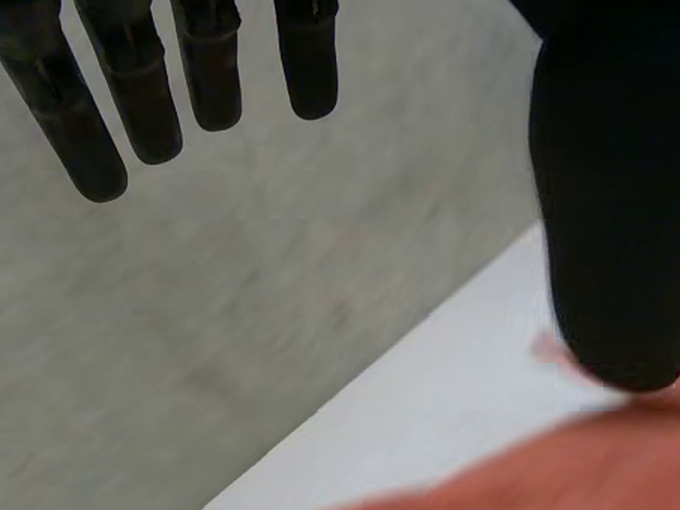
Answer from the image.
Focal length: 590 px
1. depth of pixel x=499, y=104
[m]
Around 0.915 meters.
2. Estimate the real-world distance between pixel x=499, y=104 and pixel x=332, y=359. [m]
0.484 meters or so.
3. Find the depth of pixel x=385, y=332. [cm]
Somewhere near 73.6 centimeters.
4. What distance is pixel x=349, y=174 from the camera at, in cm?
Estimated at 75.1 centimeters.
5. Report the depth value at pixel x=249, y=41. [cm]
71.4 centimeters, roughly.
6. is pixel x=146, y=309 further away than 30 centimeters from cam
Yep.
